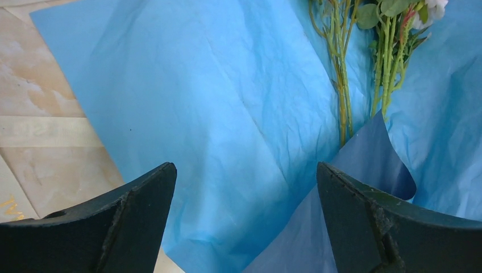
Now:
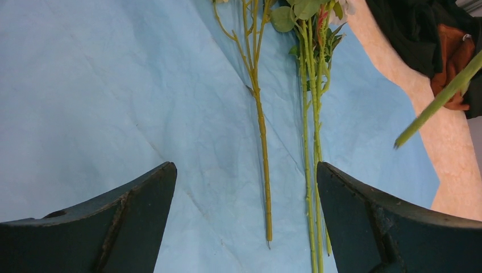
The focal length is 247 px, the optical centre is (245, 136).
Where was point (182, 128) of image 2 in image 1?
[273, 110]
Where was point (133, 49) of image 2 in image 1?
[240, 36]
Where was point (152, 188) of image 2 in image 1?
on the gripper
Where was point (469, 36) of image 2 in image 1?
out of view
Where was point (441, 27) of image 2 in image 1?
out of view
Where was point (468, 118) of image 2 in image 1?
out of view
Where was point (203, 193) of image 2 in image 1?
[286, 169]
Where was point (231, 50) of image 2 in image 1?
[319, 44]
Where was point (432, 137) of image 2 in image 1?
out of view
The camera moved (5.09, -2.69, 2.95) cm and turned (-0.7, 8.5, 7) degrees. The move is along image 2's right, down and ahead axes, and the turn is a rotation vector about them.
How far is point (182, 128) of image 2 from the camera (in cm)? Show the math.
In image 1: (273, 110)
Lens distortion: small
Without the rotation = (273, 110) rotated by (0.7, -8.5, -7) degrees = (233, 106)
Disparity in x = 233 - 182 = 51 px
Pixels from centre = 233 - 245 = -12 px
Depth = (focal length * move right - pixels from centre * move ahead) / disparity = (247 * 5.09 - (-12) * 2.95) / 51 = (1257.23 - (-35.4)) / 51 = 1292.63 / 51 = 25.3 cm
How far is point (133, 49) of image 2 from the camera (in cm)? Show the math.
In image 1: (240, 36)
Lens distortion: small
Without the rotation = (240, 36) rotated by (0.7, -8.5, -7) degrees = (190, 34)
Disparity in x = 190 - 133 = 57 px
Pixels from centre = 190 - 245 = -55 px
Depth = (focal length * move right - pixels from centre * move ahead) / disparity = (247 * 5.09 - (-55) * 2.95) / 57 = (1257.23 - (-162.25)) / 57 = 1419.48 / 57 = 24.9 cm
